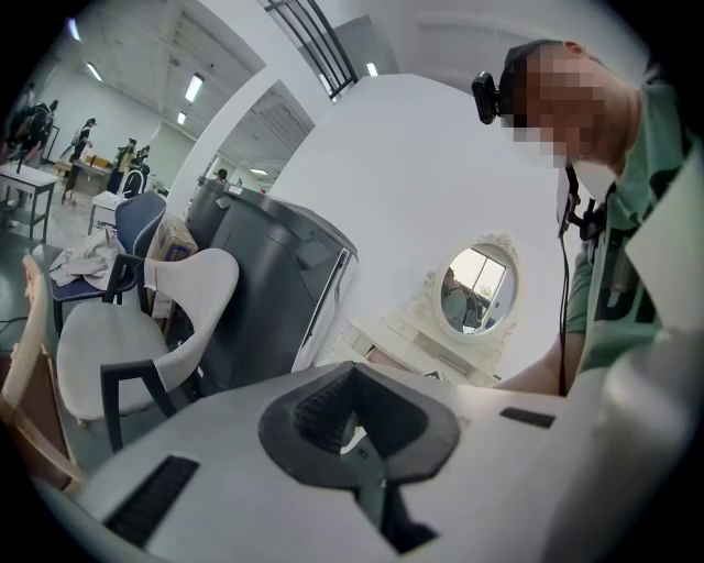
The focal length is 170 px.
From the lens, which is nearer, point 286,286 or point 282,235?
point 282,235

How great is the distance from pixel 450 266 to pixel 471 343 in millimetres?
493

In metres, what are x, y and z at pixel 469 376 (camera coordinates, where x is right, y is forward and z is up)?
(0.656, 0.742, -0.536)

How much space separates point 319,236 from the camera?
1.857 feet

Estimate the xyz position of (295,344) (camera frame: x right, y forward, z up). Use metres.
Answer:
(-0.265, 0.732, -0.300)

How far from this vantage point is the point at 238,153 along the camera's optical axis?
3.930m

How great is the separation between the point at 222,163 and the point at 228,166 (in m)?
0.246

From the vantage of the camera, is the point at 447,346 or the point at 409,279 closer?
the point at 447,346

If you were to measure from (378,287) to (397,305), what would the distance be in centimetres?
17.3

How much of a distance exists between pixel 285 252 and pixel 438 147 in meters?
1.483

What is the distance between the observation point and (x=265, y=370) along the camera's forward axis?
61.6cm

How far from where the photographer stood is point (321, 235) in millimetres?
571

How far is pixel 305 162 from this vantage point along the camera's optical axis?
166.3 cm

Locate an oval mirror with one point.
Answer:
(479, 289)

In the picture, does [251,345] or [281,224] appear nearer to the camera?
[281,224]

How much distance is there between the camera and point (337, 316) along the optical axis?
121.0cm

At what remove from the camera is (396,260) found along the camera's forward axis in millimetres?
1093

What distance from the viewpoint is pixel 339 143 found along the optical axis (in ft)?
4.928
